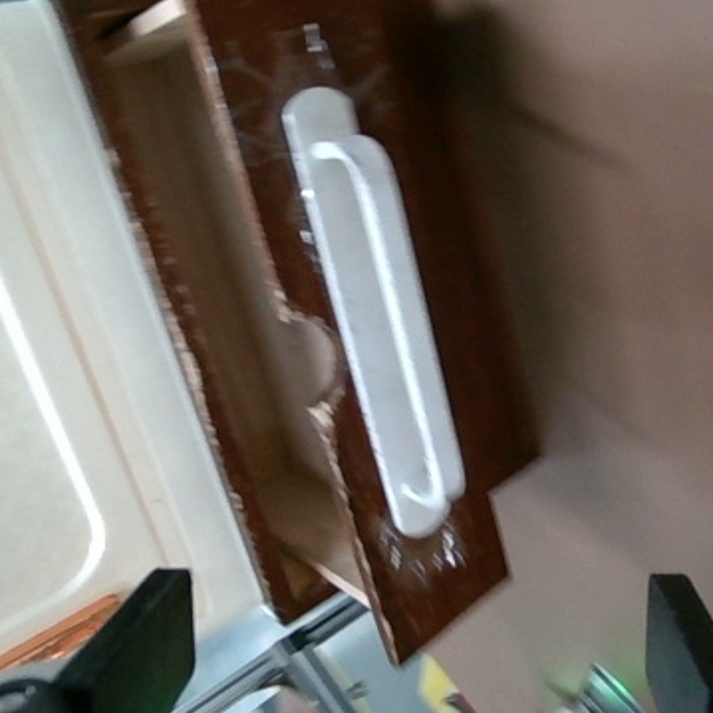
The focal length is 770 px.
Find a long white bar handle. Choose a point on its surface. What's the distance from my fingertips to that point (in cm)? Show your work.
Where the fingertips would meet: at (413, 546), depth ≈ 16.3 cm
Long white bar handle: at (376, 328), depth ≈ 34.0 cm
Forward = object depth - fingertip depth = 34.0 - 16.3 = 17.7 cm
Right of the fingertips ≈ -2.9 cm
Down from the fingertips ≈ -3.9 cm
Straight-line distance = √(forward² + right² + down²) = √(17.7² + (-2.9)² + (-3.9)²) = 18.4 cm
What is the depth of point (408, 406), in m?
0.354
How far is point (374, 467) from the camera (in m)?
0.360
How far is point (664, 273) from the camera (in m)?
0.407
